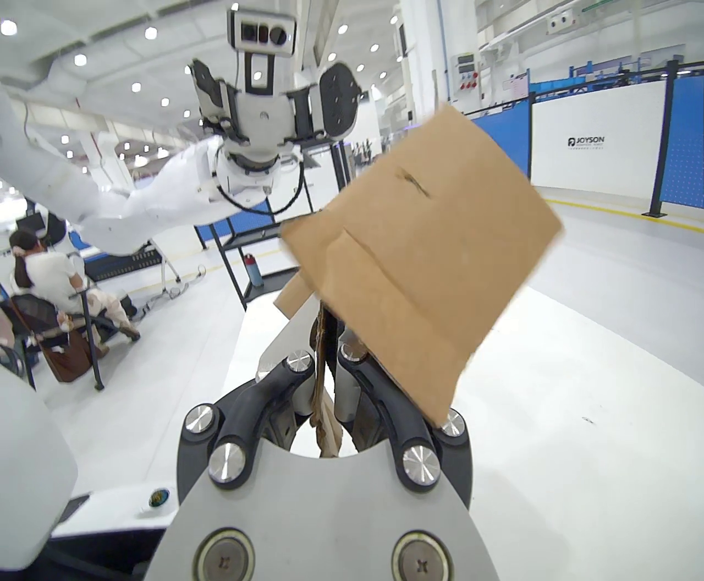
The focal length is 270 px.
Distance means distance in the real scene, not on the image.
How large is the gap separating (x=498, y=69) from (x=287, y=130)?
17.382ft

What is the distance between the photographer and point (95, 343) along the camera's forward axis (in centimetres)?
177.0

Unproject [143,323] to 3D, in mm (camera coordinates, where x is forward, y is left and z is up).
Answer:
(2119, 1529, -299)

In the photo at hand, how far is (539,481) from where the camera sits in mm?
229

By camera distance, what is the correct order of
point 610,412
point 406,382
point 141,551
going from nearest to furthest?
point 406,382 < point 610,412 < point 141,551

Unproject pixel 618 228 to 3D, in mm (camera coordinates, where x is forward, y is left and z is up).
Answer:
(1953, -2277, 471)

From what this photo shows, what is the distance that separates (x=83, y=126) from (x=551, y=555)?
18.924 feet

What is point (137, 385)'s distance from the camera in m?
1.418

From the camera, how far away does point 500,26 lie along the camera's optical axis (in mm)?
3535

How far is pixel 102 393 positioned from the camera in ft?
4.711

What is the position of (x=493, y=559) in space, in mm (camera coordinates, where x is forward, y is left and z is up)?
(192, -124, -214)

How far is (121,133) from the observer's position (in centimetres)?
408.0

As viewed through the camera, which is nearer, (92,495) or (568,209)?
(92,495)

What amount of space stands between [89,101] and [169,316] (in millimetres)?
4064

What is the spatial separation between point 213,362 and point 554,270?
7.167ft

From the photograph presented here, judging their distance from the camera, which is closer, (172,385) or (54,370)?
(172,385)

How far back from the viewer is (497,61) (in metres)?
3.636

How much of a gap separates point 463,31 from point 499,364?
4.105 meters

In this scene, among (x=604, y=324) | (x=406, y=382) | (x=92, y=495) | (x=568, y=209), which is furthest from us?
(x=568, y=209)

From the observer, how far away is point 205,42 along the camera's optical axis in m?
3.490

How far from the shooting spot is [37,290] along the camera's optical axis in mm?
1543

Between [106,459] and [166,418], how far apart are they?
246mm

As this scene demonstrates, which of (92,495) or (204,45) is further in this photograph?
(204,45)
